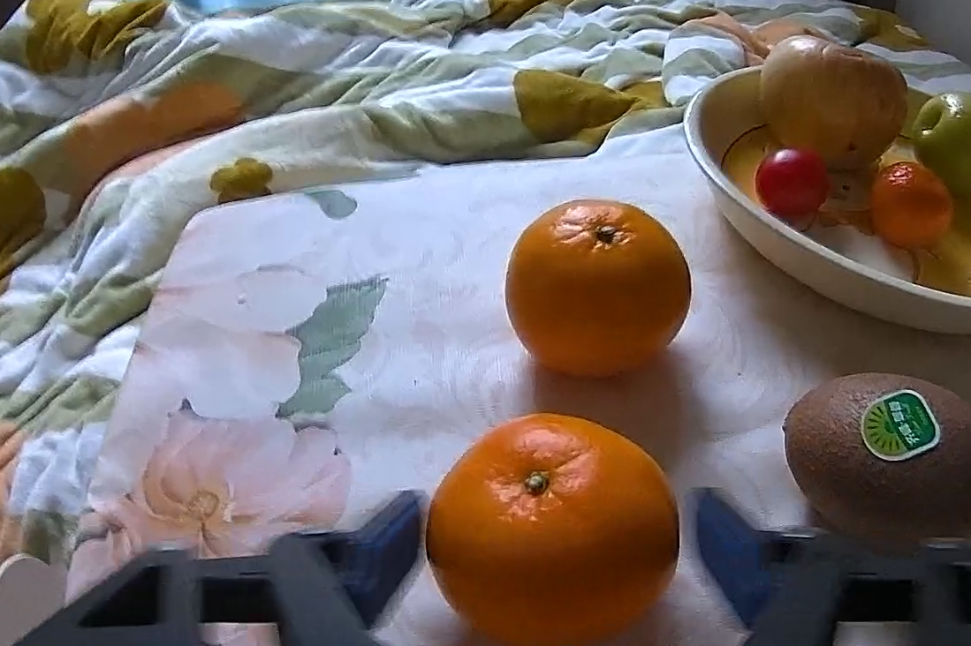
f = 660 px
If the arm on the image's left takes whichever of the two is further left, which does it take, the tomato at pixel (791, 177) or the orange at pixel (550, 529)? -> the orange
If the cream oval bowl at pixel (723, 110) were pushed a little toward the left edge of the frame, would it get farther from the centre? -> no
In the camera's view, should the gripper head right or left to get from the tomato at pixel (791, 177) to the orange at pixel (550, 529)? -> left
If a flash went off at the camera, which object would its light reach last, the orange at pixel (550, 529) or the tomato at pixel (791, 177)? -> the tomato
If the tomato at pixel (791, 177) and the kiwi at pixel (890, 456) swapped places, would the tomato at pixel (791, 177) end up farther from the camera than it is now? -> no
